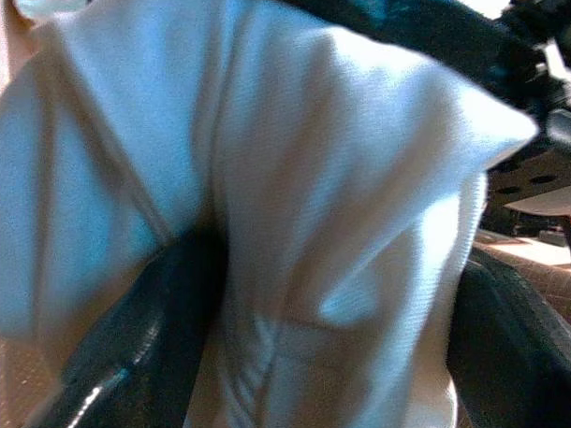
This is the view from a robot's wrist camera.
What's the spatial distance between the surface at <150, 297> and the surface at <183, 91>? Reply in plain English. Close to 4.1 centimetres.
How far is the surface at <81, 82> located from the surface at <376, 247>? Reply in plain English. ~6.5 centimetres
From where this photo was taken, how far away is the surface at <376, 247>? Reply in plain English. Estimated at 6.7 centimetres.
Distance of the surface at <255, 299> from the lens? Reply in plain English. It's roughly 8.2 centimetres from the lens.
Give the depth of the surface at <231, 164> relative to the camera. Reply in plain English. Maybe 8.0 centimetres.
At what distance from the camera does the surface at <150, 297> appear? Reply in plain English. Looks like 6.7 centimetres.
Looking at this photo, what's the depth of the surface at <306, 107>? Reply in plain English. That's 6.9 centimetres.
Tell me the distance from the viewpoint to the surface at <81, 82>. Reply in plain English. The depth is 7.6 centimetres.
